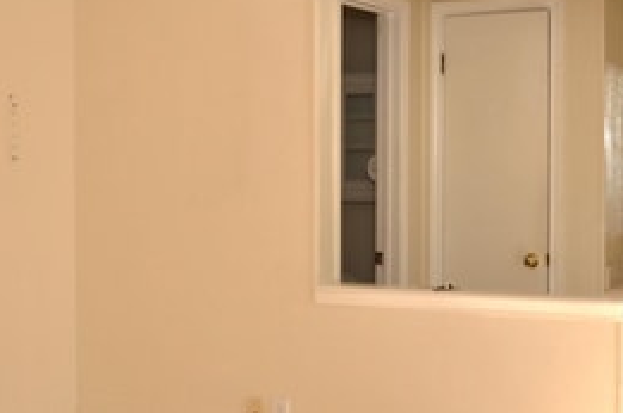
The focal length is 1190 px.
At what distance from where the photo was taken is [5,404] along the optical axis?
489cm

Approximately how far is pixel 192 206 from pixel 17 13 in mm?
1061

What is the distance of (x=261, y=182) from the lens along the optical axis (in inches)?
189

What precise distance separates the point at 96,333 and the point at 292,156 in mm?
1223

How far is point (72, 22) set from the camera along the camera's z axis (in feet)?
17.0

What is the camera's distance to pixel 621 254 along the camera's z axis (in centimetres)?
572

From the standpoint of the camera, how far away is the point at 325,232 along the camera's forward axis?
474cm

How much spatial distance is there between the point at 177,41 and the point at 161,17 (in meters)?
0.13

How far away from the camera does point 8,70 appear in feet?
15.9

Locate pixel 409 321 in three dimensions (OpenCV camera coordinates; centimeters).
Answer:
(37, 44, 454)

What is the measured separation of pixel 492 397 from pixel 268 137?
1.35 metres

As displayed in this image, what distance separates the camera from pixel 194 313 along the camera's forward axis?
195 inches

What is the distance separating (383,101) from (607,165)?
3.64ft

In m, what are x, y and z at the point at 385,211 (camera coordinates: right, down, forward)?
(0.36, 0.02, 5.73)

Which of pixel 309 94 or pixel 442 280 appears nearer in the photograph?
pixel 309 94

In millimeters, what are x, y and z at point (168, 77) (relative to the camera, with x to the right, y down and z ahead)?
(-597, -538, 4981)

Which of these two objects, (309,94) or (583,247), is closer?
(309,94)

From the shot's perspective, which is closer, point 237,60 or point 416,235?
point 237,60

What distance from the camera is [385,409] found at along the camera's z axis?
15.0ft

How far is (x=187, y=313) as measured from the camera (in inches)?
196

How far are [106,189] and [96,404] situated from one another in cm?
93
